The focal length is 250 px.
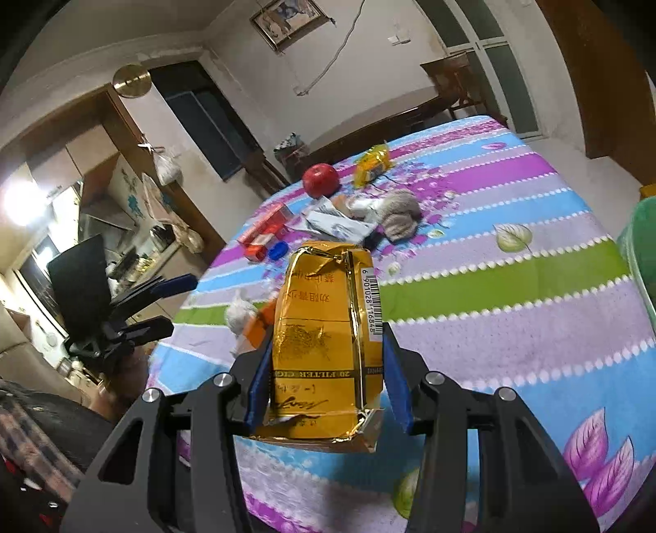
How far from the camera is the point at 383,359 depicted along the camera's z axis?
10.6 cm

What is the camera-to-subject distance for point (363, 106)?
71.70 inches

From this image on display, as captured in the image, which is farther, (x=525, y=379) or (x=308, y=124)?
(x=308, y=124)

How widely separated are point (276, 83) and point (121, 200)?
173.5 cm

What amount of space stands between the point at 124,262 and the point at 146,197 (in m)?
0.617

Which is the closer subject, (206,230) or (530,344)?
(530,344)

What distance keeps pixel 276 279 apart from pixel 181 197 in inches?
53.93

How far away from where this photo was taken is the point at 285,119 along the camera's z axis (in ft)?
6.856

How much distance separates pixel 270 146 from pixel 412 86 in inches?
57.54

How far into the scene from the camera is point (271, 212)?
0.543m

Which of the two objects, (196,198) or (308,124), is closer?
(196,198)

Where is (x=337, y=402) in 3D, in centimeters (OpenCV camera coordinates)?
(0.3, 5.6, 9.6)

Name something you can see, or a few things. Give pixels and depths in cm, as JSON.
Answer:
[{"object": "white packet", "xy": [336, 223], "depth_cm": 32.4}, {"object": "grey wad", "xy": [399, 213], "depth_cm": 27.8}, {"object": "red apple", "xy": [321, 179], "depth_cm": 50.1}, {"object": "yellow wrapper", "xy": [372, 162], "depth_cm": 45.1}, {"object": "worktop", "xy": [512, 287], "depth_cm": 15.9}, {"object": "blue cap", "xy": [278, 249], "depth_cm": 44.1}]

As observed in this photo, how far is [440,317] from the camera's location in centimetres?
18.1

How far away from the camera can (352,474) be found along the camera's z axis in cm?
12.4

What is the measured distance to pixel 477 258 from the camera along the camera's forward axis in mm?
200

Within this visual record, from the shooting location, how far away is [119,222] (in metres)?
1.512

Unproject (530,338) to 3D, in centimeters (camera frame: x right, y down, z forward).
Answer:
(13.3, 4.5, 12.4)
